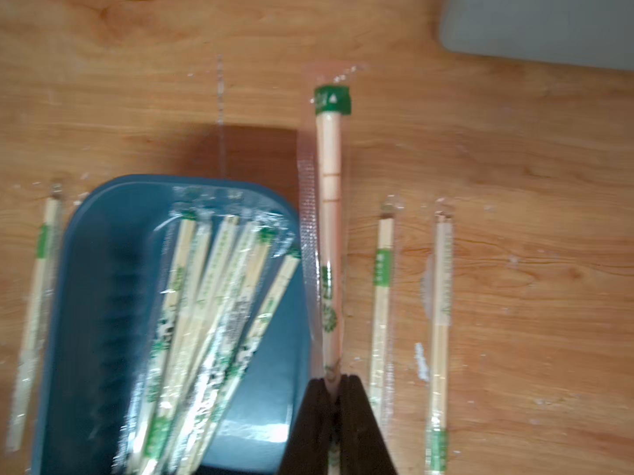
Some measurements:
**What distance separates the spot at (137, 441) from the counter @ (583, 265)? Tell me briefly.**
Somewhere around 37.0 centimetres.

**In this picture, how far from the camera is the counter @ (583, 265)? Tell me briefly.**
21.5 centimetres from the camera.

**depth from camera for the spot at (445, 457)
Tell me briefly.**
Depth: 22.7 centimetres.

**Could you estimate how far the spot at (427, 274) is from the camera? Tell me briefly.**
23.1 centimetres from the camera.

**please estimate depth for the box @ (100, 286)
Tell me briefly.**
Depth: 22.5 centimetres.

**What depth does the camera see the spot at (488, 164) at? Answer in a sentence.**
It's 22.6 centimetres away.

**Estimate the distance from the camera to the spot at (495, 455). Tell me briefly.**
Looks like 22.3 centimetres.

